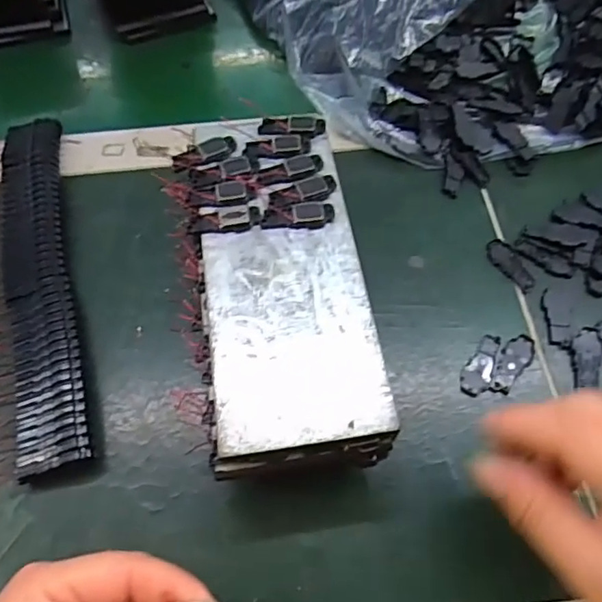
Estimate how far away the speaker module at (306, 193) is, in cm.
29.4
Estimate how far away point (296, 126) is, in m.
0.32
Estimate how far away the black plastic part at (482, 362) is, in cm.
31.0
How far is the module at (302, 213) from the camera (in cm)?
28.9
